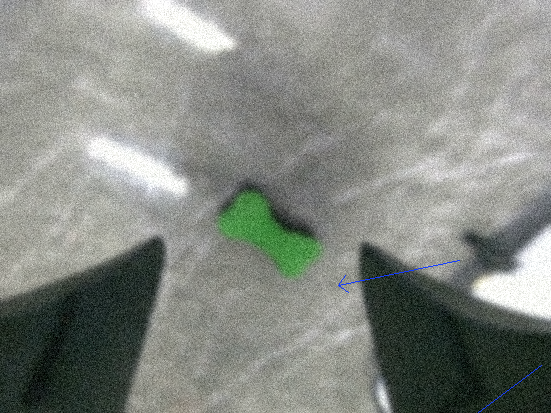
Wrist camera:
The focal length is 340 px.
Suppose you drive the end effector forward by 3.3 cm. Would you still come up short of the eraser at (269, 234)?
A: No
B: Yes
B

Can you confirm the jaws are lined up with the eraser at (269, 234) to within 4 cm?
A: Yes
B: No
B

